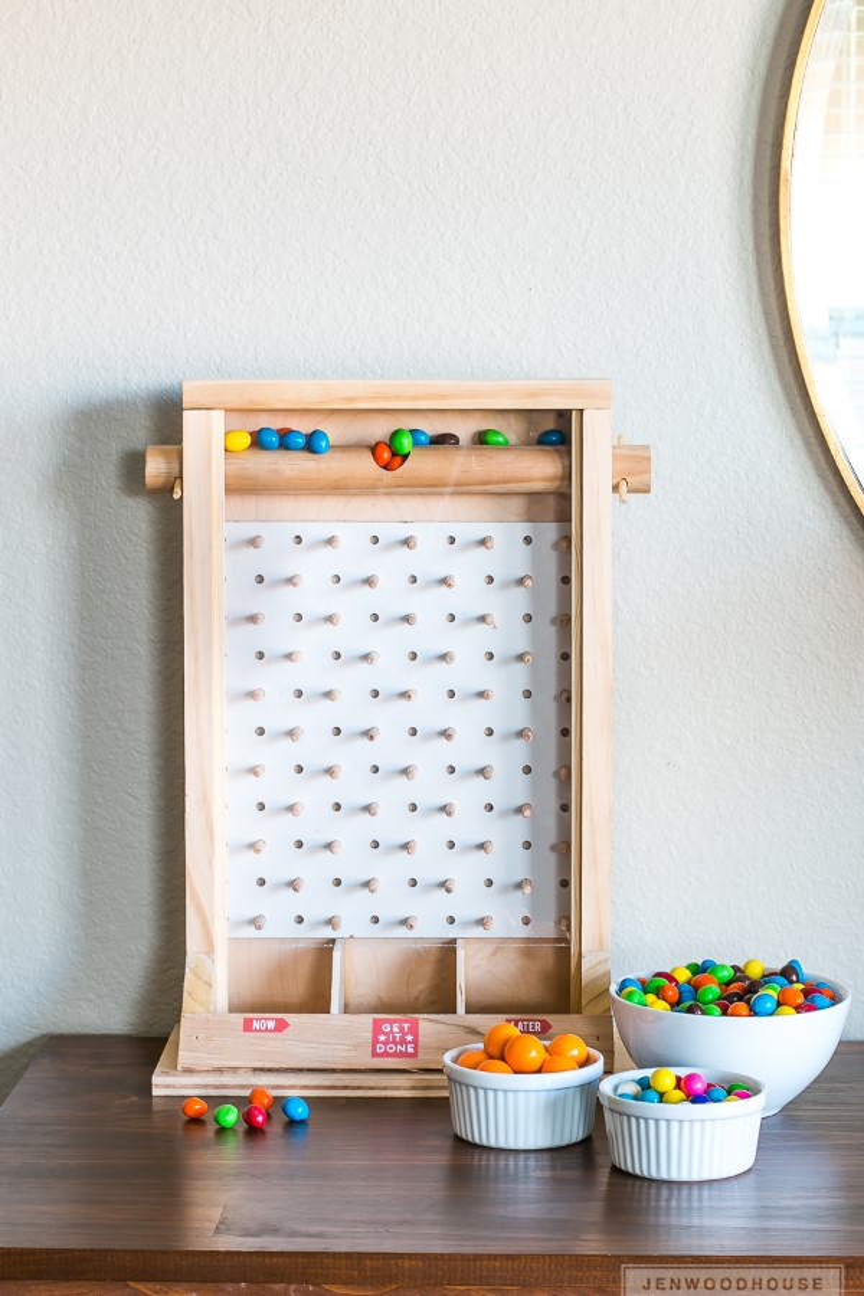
The 3D distance between the wooden candy dispenser @ x=395, y=727 and the large white ceramic bowl @ x=739, y=1043 comes to 0.34 m.
The segment joining the white ramekin @ x=522, y=1105 and the pile of candy @ x=727, y=991 has a length of 0.17 m.
Comparing how far pixel x=732, y=758 and the small white ramekin @ x=683, y=1131 are from the camera, the farther is pixel x=732, y=758.
Measured from the camera, the wooden candy dispenser is 1.48 m away.
